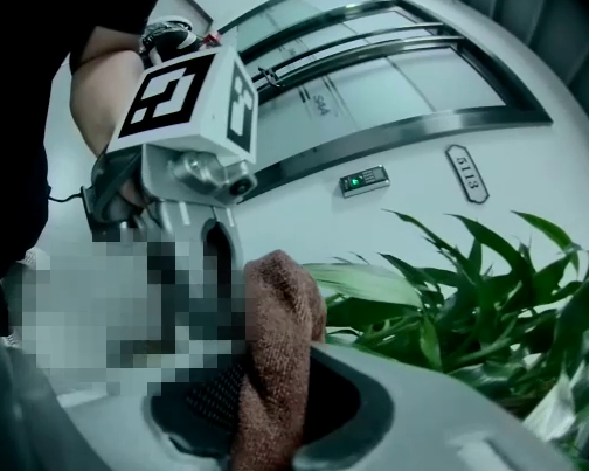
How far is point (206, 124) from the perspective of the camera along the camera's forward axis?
6.5 centimetres

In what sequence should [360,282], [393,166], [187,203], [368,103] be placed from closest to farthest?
[187,203]
[360,282]
[393,166]
[368,103]

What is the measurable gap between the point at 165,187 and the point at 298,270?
83 millimetres

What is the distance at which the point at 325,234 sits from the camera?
0.712 meters

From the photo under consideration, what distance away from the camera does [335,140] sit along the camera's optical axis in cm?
82.2

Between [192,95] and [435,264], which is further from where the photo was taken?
[435,264]

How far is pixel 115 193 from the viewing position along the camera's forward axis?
7.2cm

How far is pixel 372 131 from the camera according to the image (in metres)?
0.749

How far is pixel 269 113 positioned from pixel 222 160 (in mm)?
1244

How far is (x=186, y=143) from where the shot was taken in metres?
0.070

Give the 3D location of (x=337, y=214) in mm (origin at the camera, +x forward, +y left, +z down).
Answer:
(715, -173, -86)

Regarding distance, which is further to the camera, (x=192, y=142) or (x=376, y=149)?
(x=376, y=149)

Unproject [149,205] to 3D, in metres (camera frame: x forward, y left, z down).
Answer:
(0.076, 0.077, -0.018)

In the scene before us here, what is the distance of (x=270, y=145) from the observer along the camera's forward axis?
99.7 cm

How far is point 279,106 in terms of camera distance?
3.471 ft

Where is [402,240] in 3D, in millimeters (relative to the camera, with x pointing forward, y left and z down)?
(600, -394, 12)

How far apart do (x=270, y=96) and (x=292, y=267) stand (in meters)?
1.452

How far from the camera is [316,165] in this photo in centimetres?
79.7

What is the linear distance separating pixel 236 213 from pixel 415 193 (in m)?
0.833

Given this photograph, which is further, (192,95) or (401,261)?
(401,261)

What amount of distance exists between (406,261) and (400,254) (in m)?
0.032

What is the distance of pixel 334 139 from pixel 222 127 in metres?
0.904

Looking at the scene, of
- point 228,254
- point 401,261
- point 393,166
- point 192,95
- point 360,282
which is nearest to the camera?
point 192,95
